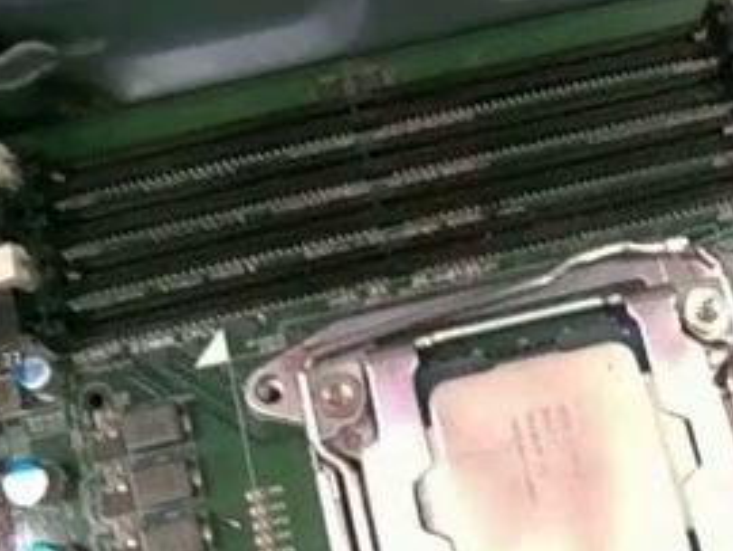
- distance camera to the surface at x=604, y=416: 189 mm
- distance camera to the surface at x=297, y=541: 193 mm
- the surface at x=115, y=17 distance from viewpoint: 196 mm
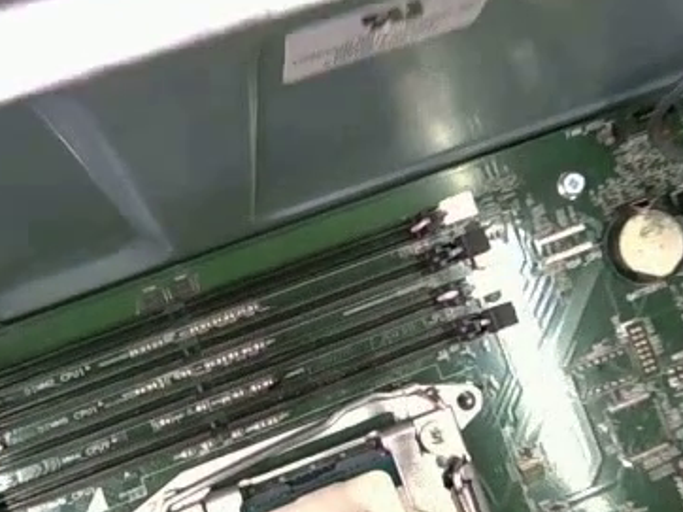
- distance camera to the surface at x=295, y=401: 199 mm
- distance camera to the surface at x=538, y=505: 205 mm
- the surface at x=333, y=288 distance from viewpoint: 205 mm
